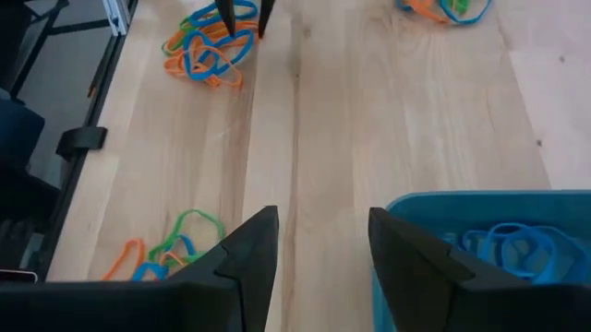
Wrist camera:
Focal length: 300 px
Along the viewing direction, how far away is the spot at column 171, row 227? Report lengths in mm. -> 263mm
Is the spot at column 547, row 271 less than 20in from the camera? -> yes
